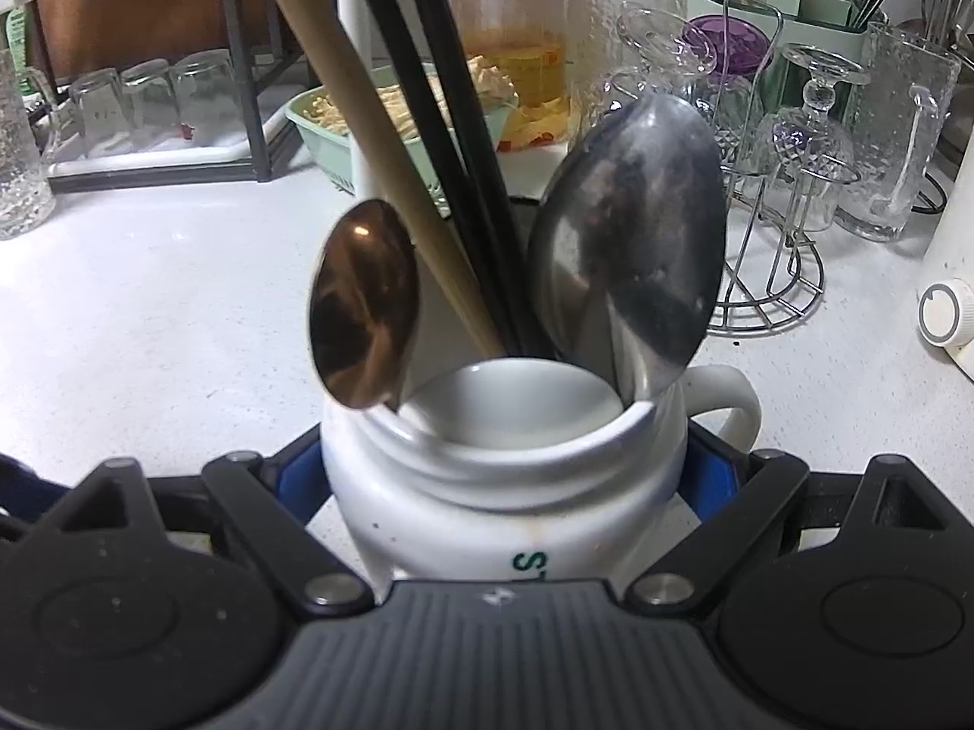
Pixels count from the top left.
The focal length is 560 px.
<question>If the gripper ignored the item closer to the image's top edge, which of the steel spoon at (363, 312) or the white ceramic mug at (426, 506) would it pick?</question>
<answer>the white ceramic mug</answer>
<question>If the photo is rotated 90 degrees clockwise, which ends up farther left: the white ceramic mug at (426, 506) or the wooden chopstick at (368, 130)?</question>
<answer>the white ceramic mug</answer>
<question>If a loop walks image rows from top to bottom, which of the steel spoon at (363, 312) or the wooden chopstick at (368, 130) does it hit first?</question>
<answer>the wooden chopstick</answer>
